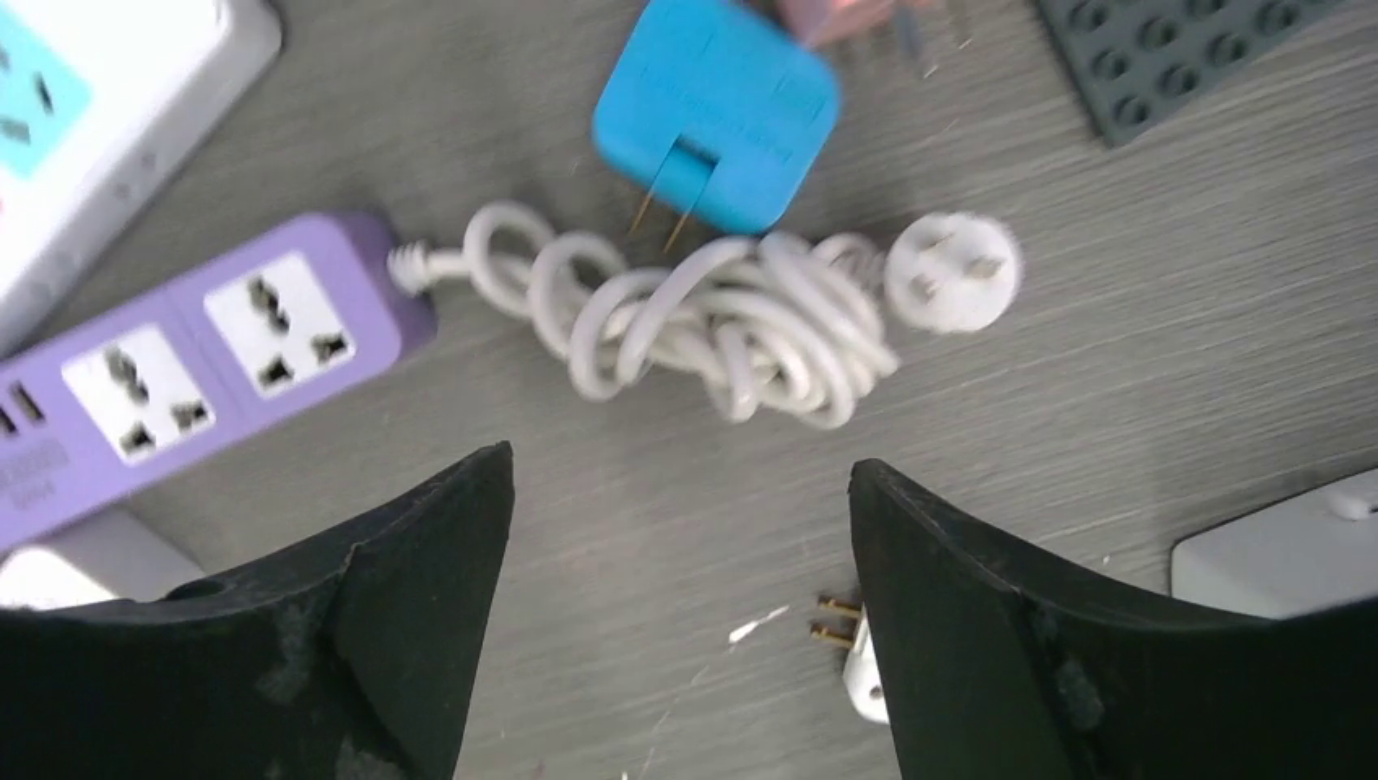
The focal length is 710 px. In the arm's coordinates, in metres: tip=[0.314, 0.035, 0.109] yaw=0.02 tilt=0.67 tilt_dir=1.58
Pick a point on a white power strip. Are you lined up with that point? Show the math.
White power strip: at (127, 73)
Going straight down, the gripper lands at: (682, 382)
Gap right in the image ≈ -0.149 m
Gap up in the image ≈ 0.093 m
Image right, in the arm's axes = (cos(yaw), sin(yaw)) = (cos(0.02), sin(0.02)) = (1.000, 0.020)
Image up, in the arm's axes = (-sin(yaw), cos(yaw)) = (-0.020, 1.000)
Move = gap right × image right + gap up × image up = -0.149 × (1.000, 0.020) + 0.093 × (-0.020, 1.000) = (-0.151, 0.090) m
Target = tip + move = (0.314, 0.035) + (-0.151, 0.090) = (0.163, 0.125) m
Distance to move = √((-0.151)² + 0.090²) = 0.176 m
Lined up (within 0.02 m)? 0.176 ≥ 0.02, so no
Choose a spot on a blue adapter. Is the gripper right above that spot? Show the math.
Blue adapter: at (715, 114)
Going straight down, the gripper lands at: (682, 382)
Gap right in the image ≈ 0.011 m
Gap up in the image ≈ 0.085 m
Image right, in the arm's axes = (cos(yaw), sin(yaw)) = (cos(0.02), sin(0.02)) = (1.000, 0.020)
Image up, in the arm's axes = (-sin(yaw), cos(yaw)) = (-0.020, 1.000)
Move = gap right × image right + gap up × image up = 0.011 × (1.000, 0.020) + 0.085 × (-0.020, 1.000) = (0.009, 0.085) m
Target = tip + move = (0.314, 0.035) + (0.009, 0.085) = (0.323, 0.120) m
Distance to move = √(0.009² + 0.085²) = 0.085 m
Lined up (within 0.02 m)? 0.085 ≥ 0.02, so no
